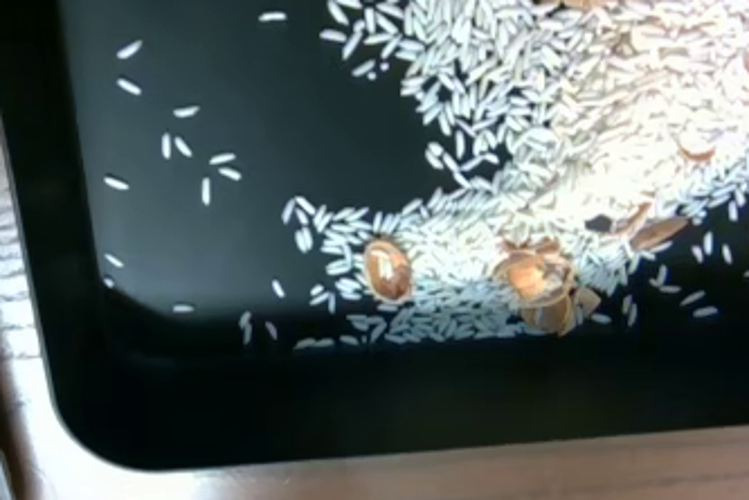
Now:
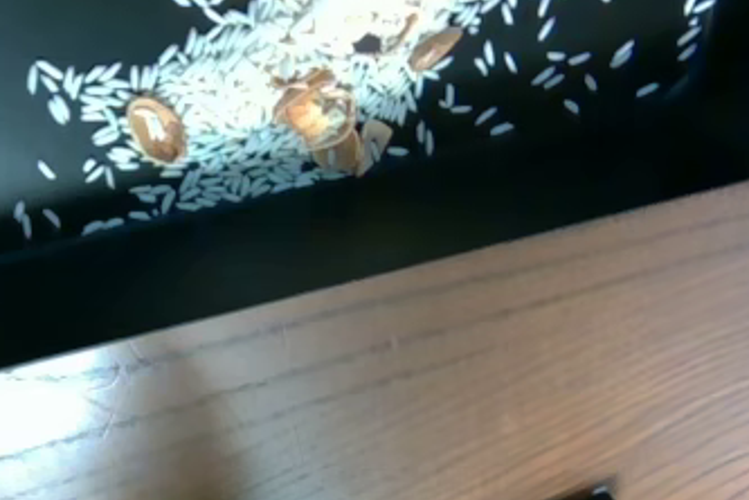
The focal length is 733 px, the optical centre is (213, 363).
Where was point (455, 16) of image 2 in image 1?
[682, 208]
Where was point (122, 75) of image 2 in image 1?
[367, 218]
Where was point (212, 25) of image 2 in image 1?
[457, 187]
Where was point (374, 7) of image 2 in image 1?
[612, 193]
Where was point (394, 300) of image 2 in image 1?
[564, 452]
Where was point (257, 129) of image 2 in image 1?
[475, 281]
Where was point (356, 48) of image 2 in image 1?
[586, 225]
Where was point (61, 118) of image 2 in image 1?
[304, 246]
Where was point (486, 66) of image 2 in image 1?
[703, 254]
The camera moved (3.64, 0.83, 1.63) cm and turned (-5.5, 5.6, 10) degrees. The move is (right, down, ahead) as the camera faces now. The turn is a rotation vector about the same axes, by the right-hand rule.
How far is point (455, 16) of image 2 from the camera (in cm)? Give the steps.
Same point in image 1: (682, 208)
Lens distortion: small
With the camera's turn undone = (682, 208) rotated by (5.5, -5.6, -10) degrees = (561, 72)
Parallax in x = 561 - 455 = 106 px
Pixels from centre = 561 - 213 = 348 px
Depth = (focal length × move right - pixels from centre × move ahead) / parallax = (733 × 3.64 - 348 × 1.63) / 106 = (2668.12 - 567.24) / 106 = 2100.88 / 106 = 19.8 cm
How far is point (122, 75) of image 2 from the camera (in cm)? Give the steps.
Same point in image 1: (367, 218)
Lens distortion: small
With the camera's turn undone = (367, 218) rotated by (5.5, -5.6, -10) degrees = (263, 127)
Parallax in x = 263 - 122 = 141 px
Pixels from centre = 263 - 213 = 50 px
Depth = (focal length × move right - pixels from centre × move ahead) / parallax = (733 × 3.64 - 50 × 1.63) / 141 = (2668.12 - 81.5) / 141 = 2586.62 / 141 = 18.3 cm
